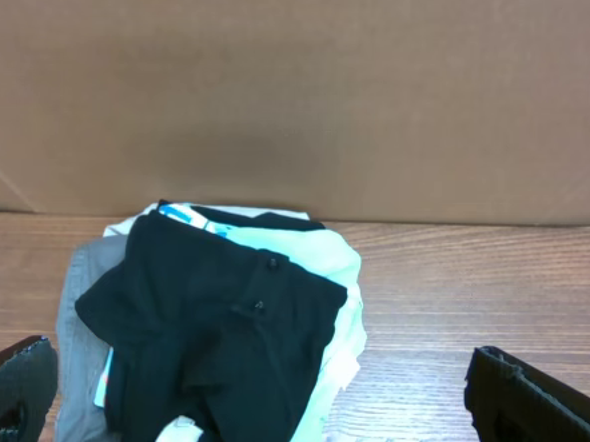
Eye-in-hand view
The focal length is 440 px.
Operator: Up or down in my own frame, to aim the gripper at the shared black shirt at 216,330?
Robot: Move down.
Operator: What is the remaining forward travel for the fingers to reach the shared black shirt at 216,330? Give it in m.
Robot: 0.189 m more.
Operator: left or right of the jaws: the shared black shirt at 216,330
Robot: I'd say left.
